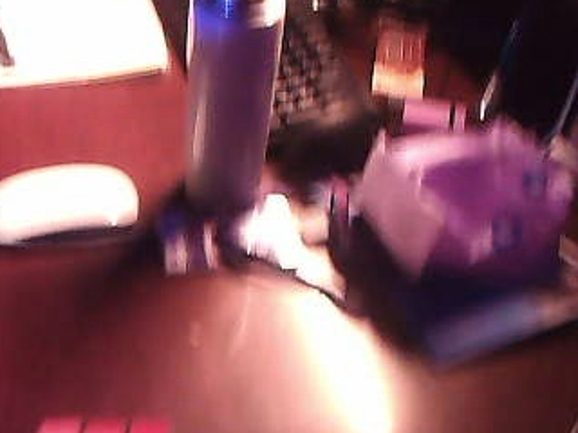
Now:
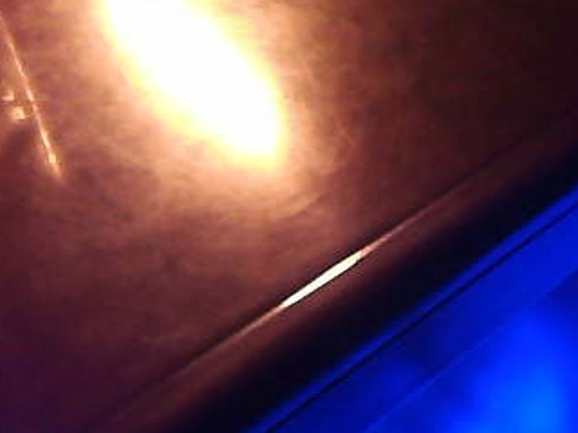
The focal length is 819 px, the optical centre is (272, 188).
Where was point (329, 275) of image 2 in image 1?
out of view
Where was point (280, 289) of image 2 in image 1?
out of view
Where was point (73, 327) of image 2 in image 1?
out of view
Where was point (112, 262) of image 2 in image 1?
out of view
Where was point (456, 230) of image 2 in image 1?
out of view
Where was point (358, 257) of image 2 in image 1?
out of view
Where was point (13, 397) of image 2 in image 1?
out of view
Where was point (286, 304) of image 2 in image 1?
out of view
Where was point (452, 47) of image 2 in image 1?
out of view
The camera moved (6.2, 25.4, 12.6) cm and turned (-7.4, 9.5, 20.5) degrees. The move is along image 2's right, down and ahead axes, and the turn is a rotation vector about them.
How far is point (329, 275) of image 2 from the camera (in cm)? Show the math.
Match in image 1: out of view, so can't triangulate
Depth by eye ≈ 20.5 cm
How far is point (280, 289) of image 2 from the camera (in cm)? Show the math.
Match in image 1: out of view, so can't triangulate
Depth by eye ≈ 20.2 cm
